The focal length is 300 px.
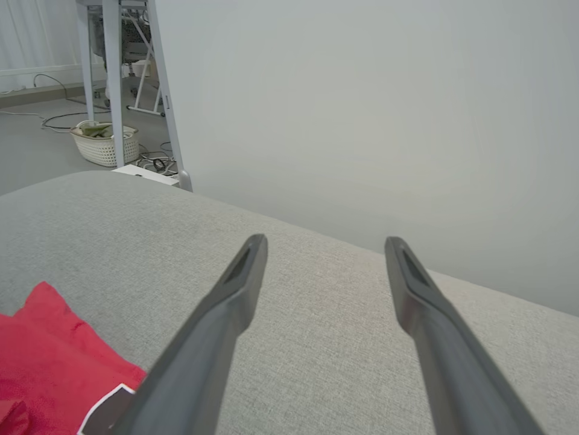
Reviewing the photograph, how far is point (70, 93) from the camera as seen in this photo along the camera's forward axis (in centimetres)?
265.8

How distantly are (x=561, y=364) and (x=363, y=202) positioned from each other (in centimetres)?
41.7

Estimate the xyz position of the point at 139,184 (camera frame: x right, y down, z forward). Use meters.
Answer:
(-0.287, -0.063, 0.588)

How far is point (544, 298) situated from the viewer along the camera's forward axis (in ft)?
1.65

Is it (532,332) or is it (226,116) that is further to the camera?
(226,116)

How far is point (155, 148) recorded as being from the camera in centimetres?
171.3

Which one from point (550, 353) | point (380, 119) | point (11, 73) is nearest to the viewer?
point (550, 353)

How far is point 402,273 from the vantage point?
87 mm

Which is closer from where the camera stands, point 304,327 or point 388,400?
point 388,400

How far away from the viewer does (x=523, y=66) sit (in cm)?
38.2

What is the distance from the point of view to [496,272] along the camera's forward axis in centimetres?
53.4

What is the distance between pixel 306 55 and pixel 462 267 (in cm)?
51.7

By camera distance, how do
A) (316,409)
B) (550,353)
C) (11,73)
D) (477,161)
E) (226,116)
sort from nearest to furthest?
(316,409), (550,353), (477,161), (226,116), (11,73)

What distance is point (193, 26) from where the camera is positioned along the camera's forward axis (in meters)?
0.68

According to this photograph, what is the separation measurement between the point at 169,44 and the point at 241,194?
0.41 m

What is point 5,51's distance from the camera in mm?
2190

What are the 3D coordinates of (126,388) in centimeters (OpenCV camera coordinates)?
(-12.6, 13.3, 23.7)

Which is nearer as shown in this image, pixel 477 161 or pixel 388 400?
pixel 388 400

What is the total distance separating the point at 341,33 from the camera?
0.50m

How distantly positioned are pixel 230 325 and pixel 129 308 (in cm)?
30.4

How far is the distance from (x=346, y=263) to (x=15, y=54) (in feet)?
10.15

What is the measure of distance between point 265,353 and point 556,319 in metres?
0.37

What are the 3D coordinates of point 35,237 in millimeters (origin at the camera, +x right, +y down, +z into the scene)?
(-353, 27, 431)
